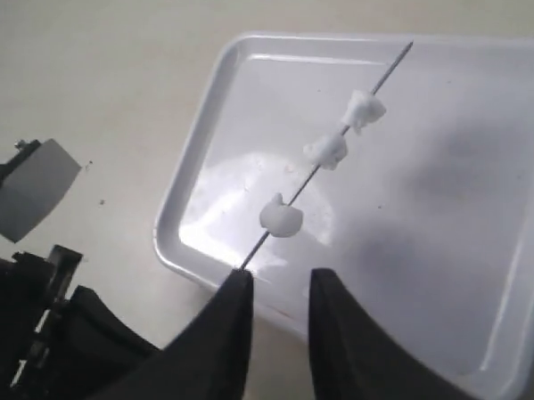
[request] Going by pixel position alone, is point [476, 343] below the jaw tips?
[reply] yes
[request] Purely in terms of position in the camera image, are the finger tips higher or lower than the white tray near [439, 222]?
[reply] lower
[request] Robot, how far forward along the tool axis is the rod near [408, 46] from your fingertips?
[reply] 18.6 cm
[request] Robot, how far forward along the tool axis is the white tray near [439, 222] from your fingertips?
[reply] 11.4 cm
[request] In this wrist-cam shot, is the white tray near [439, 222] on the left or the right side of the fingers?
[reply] right
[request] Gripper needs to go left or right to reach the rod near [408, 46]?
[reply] right
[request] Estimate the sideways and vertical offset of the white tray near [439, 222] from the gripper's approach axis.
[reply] 8.6 cm to the right; 3.1 cm down
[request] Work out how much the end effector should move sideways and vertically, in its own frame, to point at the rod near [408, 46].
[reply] 8.0 cm to the right; 5.6 cm up
